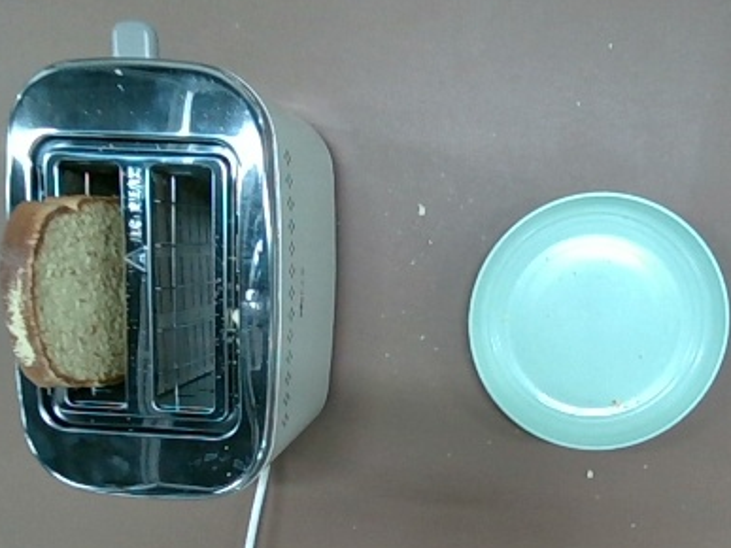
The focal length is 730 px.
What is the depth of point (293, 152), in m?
0.441
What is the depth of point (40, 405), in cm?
42.0
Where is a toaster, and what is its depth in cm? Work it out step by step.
Pixel: (218, 178)
Edges: (166, 62), (178, 496)
Apparent size = sqrt((178 - 166)**2 + (496 - 62)**2) = 434 px
True size ~ 24.2 cm
Distance from the camera = focal length * true size / apparent size = 730 * 24.2 / 434 = 40.7 cm
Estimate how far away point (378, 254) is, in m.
0.581
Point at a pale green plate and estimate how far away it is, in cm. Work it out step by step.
Pixel: (601, 297)
Edges: (469, 321), (728, 321)
Apparent size = 728 - 469 = 259 px
True size ~ 19.8 cm
Distance from the camera = focal length * true size / apparent size = 730 * 19.8 / 259 = 55.8 cm
